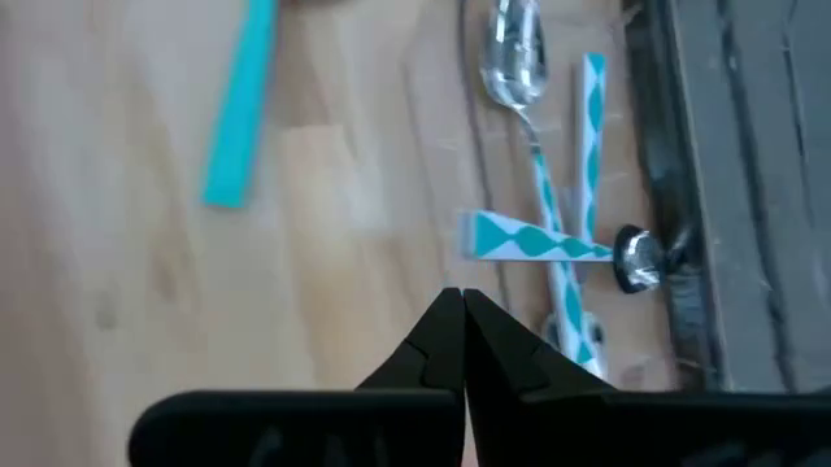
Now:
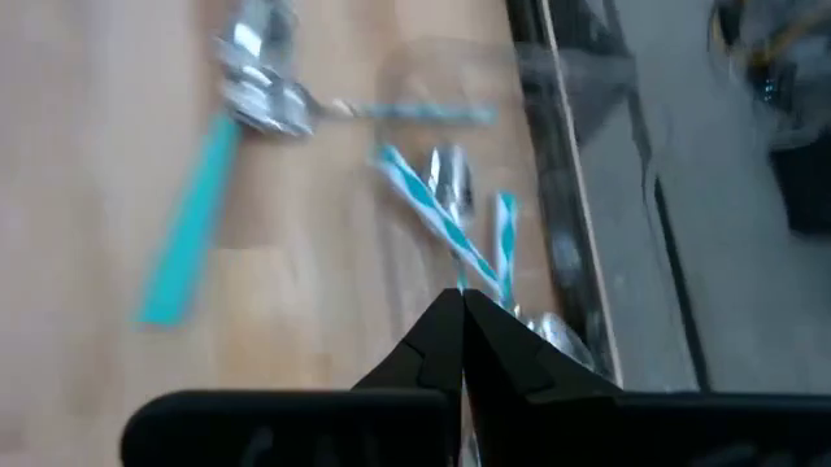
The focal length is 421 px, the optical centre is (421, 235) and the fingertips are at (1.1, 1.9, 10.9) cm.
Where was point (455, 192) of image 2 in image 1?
[525, 49]
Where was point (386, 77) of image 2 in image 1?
out of view
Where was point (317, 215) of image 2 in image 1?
[376, 84]
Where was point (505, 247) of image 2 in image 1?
[593, 115]
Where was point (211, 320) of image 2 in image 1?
[276, 205]
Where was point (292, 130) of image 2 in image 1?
out of view
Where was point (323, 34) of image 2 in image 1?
out of view
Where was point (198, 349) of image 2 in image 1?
[266, 237]
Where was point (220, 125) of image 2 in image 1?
out of view
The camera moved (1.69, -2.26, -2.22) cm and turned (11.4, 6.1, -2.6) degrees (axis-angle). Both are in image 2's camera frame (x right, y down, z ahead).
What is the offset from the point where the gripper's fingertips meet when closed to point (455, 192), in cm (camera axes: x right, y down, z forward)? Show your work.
In image 1: (525, 49)
Lens distortion: small
Corrected for the turn = (525, 49) rotated by (-11.4, -6.1, 2.6) degrees = (479, 148)
Disparity in y = 148 - 192 = -44 px
Pixels from centre = 148 - 235 = -87 px
Depth = (focal length * move down - pixels from centre * move ahead) / disparity = (421 * (-2.26) - (-87) * (-2.22)) / (-44) = (-951.46 - 193.14) / (-44) = -1144.6 / (-44) = 26.0 cm
Right of the camera = (x - centre x) * depth / focal length = (455 - 421) * 26.0 / 421 = 2.1 cm
Down from the camera = (y - centre y) * depth / focal length = (192 - 235) * 26.0 / 421 = -2.7 cm
Offset = (right, down, depth) - fingertips = (2.1, -2.7, 26.0) - (1.1, 1.9, 10.9) = (1.0, -4.6, 15.1) cm
Would the fingertips close on that exact spot? no
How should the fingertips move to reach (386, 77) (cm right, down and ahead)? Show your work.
In image 1: out of view, so can't triangulate
Depth ≈ 28.0 cm
Right of the camera = (x - centre x) * depth / focal length = (386 - 421) * 28.0 / 421 = -2.3 cm
Down from the camera = (y - centre y) * depth / focal length = (77 - 235) * 28.0 / 421 = -10.5 cm
Offset = (right, down, depth) - fingertips = (-2.3, -10.5, 28.0) - (1.1, 1.9, 10.9) = (-3.4, -12.4, 17.1) cm
Would the fingertips close on that exact spot? no
